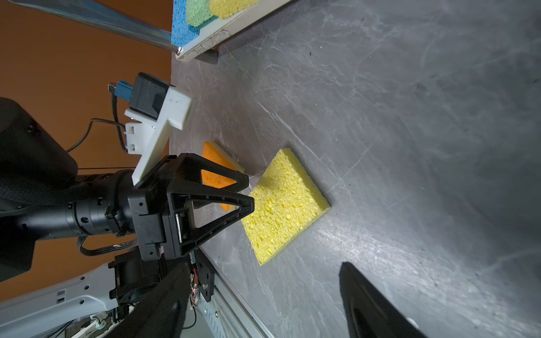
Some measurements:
**Question:** State the lateral offset of the sponge located at (x=284, y=201) with respect to the gripper tips. I need it in m.
**Answer:** right: 0.024 metres

